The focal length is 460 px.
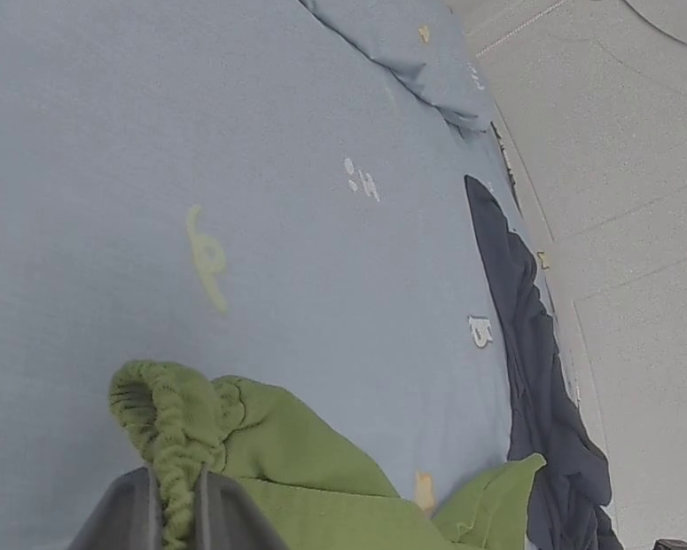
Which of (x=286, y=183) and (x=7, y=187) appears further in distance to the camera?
(x=286, y=183)

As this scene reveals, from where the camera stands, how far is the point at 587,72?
1029 mm

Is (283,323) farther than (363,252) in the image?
No

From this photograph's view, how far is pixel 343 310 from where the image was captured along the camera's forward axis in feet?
0.965

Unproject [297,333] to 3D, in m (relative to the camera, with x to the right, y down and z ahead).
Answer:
(-0.024, 0.031, 0.248)

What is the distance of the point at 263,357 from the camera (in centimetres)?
22.0

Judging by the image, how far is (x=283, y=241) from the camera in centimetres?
26.4

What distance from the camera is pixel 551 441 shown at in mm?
550

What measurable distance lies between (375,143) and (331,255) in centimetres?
18.6

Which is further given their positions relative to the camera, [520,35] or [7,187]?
[520,35]

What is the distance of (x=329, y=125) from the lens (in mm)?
375

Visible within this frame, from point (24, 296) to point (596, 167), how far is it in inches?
44.03

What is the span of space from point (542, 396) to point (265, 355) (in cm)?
46.9

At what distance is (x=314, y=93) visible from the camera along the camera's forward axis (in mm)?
374

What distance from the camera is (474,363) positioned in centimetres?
47.2

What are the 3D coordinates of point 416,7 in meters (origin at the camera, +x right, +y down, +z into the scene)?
(0.124, -0.371, 0.616)

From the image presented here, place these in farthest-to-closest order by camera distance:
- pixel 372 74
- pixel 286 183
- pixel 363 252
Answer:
1. pixel 372 74
2. pixel 363 252
3. pixel 286 183

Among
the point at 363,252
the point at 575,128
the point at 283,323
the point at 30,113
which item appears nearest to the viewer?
the point at 30,113

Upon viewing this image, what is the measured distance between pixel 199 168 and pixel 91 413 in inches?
5.36

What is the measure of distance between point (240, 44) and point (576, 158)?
941mm

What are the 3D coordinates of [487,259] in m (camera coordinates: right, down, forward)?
(0.188, -0.019, 0.619)

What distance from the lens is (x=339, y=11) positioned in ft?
1.589

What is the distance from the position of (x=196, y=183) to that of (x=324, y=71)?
0.252 meters
